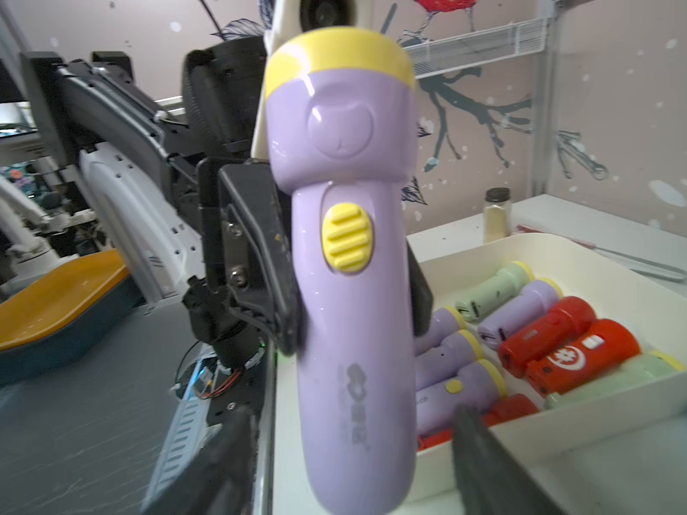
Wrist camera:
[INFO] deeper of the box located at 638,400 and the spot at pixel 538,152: spot at pixel 538,152
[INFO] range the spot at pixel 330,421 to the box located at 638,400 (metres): 0.291
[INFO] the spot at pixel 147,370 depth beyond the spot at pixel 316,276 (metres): 0.410
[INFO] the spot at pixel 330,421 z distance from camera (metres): 0.085
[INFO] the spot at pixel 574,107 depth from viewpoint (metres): 0.639
